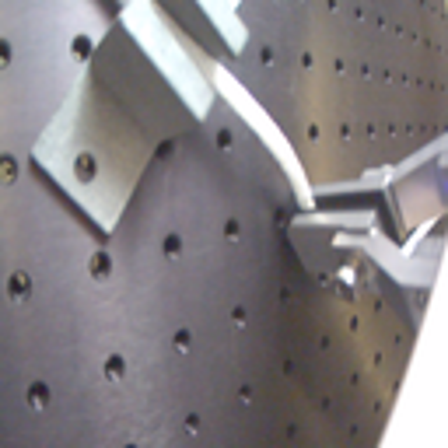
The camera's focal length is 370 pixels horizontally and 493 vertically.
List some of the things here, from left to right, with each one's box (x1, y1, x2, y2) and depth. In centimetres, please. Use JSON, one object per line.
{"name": "silver metal bracket", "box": [32, 0, 248, 234], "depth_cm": 9.2}
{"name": "white curved strip", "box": [210, 63, 315, 210], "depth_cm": 11.0}

